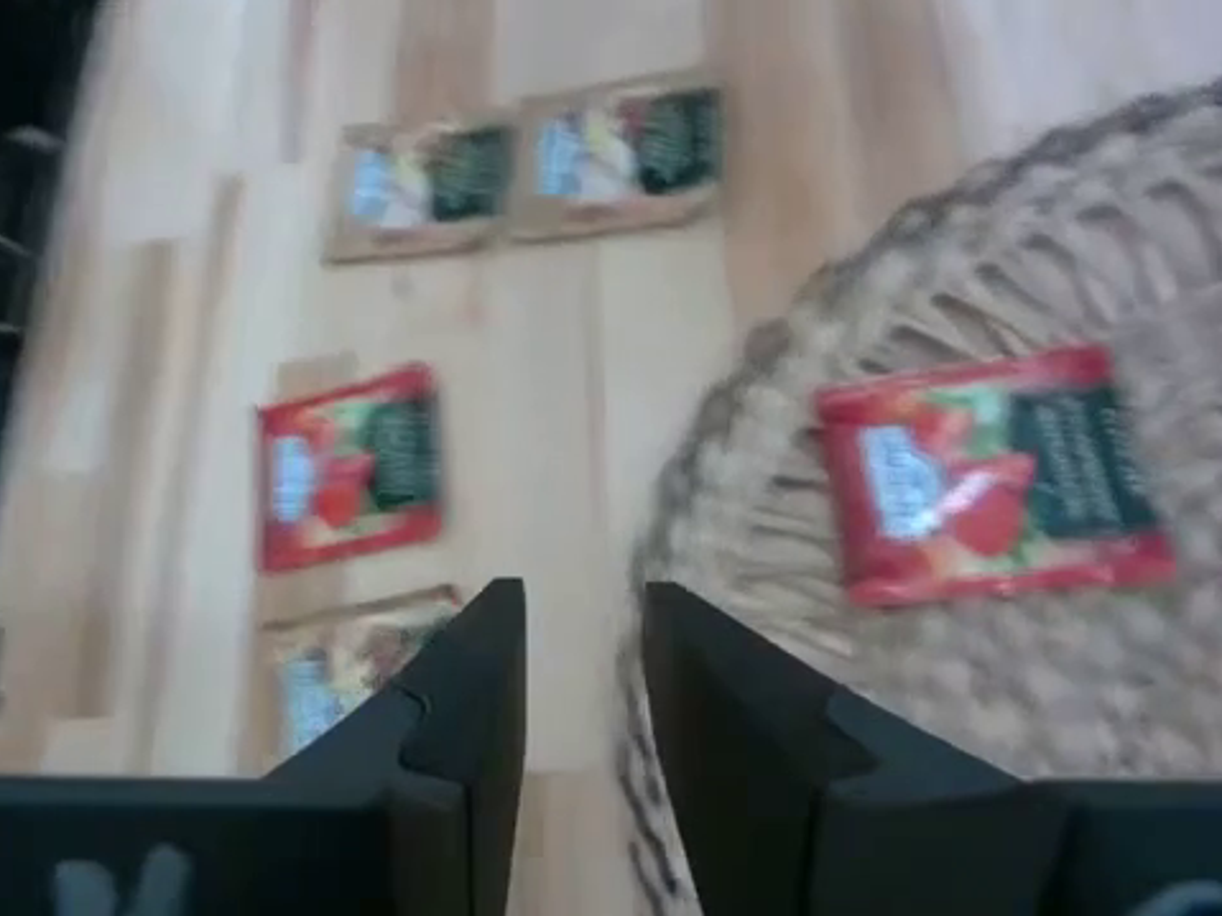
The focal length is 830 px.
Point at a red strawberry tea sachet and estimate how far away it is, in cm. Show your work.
Pixel: (988, 480)
Endpoints: (976, 365), (1013, 589)
Size in the image = √((1013 − 976)² + (589 − 365)²) = 227 px
True size ≈ 6.5 cm
Depth = focal length × true size / size in the image = 830 × 6.5 / 227 = 23.8 cm
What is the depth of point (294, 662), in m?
0.287
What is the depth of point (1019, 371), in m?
0.234
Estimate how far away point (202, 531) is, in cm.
32.1
